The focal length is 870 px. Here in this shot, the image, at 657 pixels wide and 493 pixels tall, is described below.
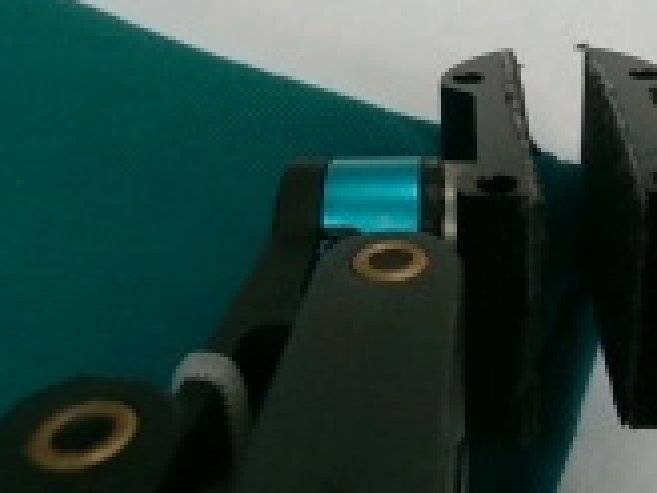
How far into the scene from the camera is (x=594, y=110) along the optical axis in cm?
10.5

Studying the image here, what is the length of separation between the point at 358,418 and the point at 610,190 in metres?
0.050

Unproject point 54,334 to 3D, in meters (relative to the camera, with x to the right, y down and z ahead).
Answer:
(-0.035, 0.011, 0.125)

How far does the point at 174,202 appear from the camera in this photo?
0.130 m

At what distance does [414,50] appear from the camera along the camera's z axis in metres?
0.141

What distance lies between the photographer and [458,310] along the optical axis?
7.0 centimetres

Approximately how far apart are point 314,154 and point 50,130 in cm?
4.0

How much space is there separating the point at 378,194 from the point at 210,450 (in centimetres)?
3.4

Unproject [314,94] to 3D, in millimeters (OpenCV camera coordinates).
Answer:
(-2, -24, 138)

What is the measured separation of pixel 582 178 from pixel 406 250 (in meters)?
0.046

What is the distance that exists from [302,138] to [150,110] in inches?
0.97

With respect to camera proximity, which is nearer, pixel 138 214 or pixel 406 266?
pixel 406 266

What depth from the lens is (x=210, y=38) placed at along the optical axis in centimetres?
14.6

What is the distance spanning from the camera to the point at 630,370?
8.9 cm

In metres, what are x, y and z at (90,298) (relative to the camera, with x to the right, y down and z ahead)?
(-0.031, 0.007, 0.126)

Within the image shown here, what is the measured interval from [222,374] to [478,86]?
0.173 ft

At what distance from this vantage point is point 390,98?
0.138 meters

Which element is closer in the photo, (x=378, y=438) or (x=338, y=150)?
(x=378, y=438)

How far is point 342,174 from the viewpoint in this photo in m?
0.094

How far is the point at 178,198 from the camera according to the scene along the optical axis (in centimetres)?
13.0
